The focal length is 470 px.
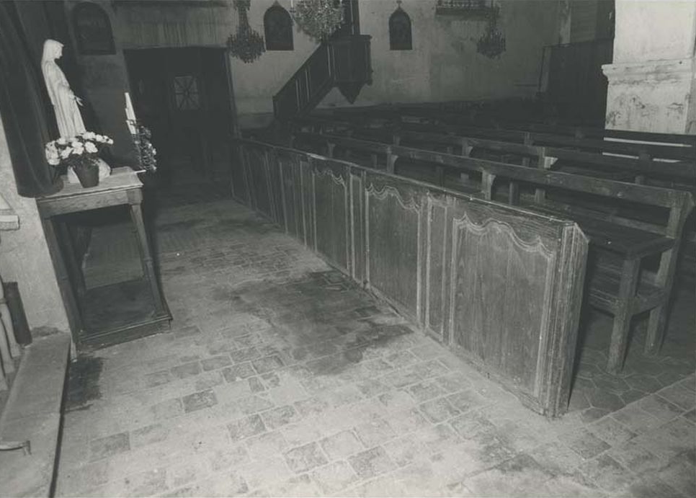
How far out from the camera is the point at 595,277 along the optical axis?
14.4 ft

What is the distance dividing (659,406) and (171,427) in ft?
12.5

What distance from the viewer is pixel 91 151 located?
463cm

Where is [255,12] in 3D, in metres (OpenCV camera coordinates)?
(-2.75, -7.02, 14.03)

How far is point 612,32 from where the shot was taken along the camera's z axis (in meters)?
16.2

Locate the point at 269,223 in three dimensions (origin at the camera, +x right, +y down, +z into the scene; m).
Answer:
(-1.51, -0.50, 9.13)

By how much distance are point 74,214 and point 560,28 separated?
18.3 meters

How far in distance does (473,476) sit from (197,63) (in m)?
14.3

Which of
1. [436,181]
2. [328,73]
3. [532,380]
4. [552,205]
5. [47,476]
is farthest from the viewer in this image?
[328,73]

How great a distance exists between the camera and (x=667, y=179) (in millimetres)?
6441

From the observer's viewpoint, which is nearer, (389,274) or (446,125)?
(389,274)

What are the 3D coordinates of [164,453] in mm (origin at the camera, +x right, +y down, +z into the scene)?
(-1319, 1471, 3393)

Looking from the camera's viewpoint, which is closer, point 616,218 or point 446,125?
point 616,218

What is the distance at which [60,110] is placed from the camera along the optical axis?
16.2 ft

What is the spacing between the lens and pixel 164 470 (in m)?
3.24

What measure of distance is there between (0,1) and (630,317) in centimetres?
664

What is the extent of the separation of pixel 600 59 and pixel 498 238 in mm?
15376

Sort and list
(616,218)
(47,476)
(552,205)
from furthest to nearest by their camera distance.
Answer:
(552,205), (616,218), (47,476)

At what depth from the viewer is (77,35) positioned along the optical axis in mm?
12016

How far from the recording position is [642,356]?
439 centimetres

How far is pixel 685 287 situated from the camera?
5.72m

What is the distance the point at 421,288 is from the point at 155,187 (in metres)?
10.5

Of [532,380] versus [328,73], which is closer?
[532,380]
